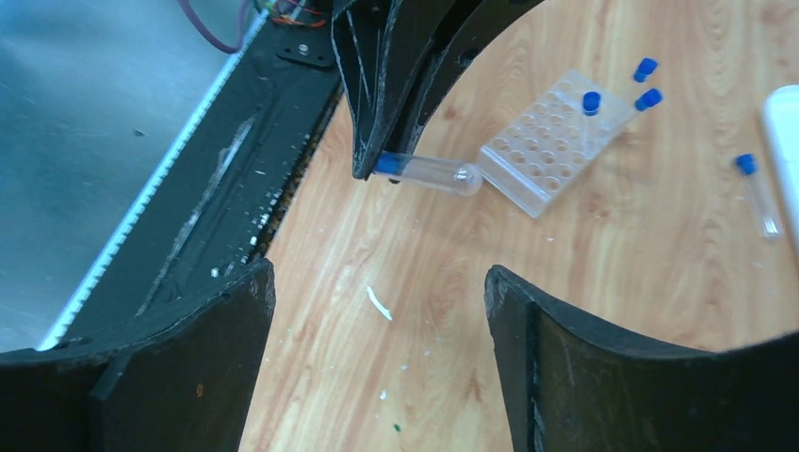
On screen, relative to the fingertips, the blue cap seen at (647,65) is higher.
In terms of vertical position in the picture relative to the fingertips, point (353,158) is further up.
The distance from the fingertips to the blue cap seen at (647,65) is 31.0 cm.
